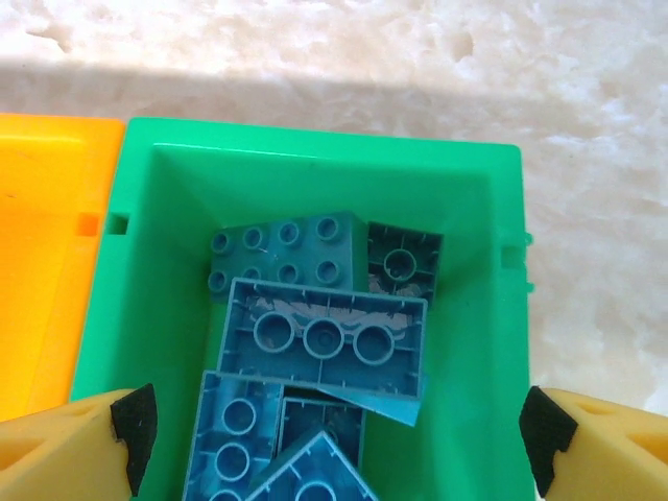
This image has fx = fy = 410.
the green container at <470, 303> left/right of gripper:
right
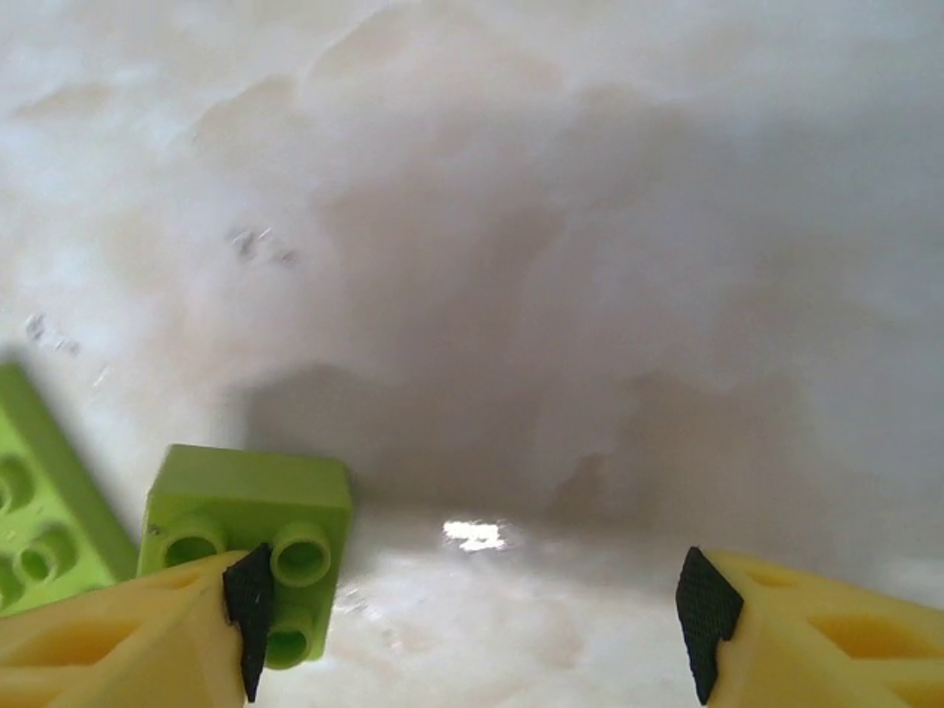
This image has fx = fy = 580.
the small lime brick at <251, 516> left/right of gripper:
left
